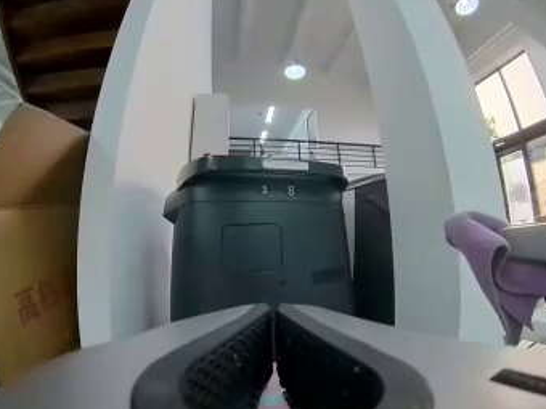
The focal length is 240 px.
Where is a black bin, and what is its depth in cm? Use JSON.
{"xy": [259, 226], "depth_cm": 61.6}
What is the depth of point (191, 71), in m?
1.56
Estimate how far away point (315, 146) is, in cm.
593.9
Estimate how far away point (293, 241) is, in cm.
63.7
